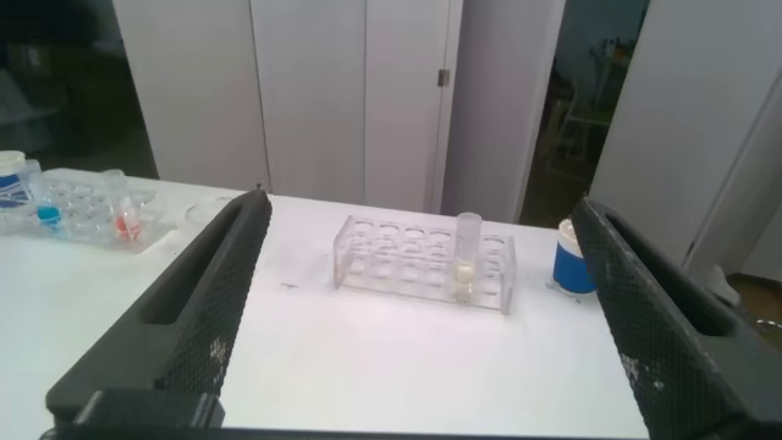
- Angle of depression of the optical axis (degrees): 30°
